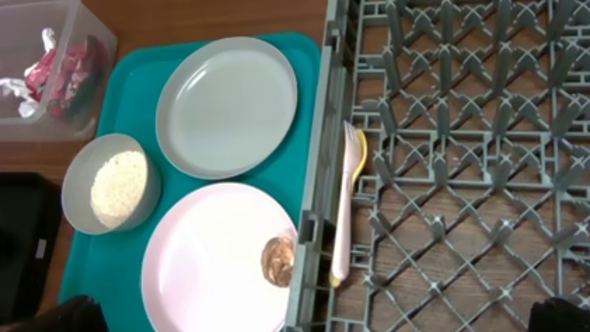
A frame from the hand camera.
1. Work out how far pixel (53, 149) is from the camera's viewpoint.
0.646 metres
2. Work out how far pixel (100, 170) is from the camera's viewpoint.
0.586 metres
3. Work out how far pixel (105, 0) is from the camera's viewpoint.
0.710 metres
